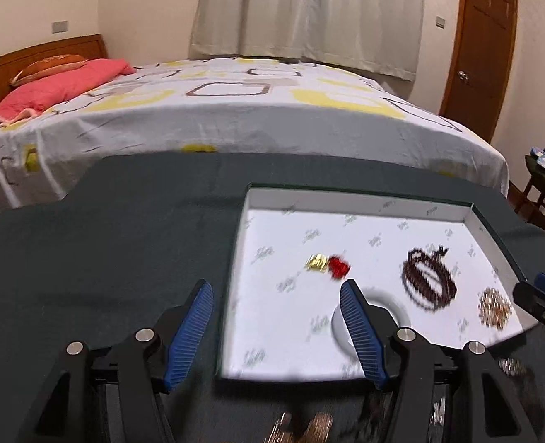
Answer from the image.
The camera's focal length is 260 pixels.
the table seen at (111, 236) ↔ the white shallow box seen at (360, 209) distance:
30.1 cm
the bed seen at (215, 119) distance from point (443, 324):
50.1 cm
estimated 3D distance, point (437, 85) to point (301, 2):
129.2 cm
lens-to-table seen at (111, 236) distance:
25.5 cm
the bed seen at (215, 119) camera distance:
47.6 cm
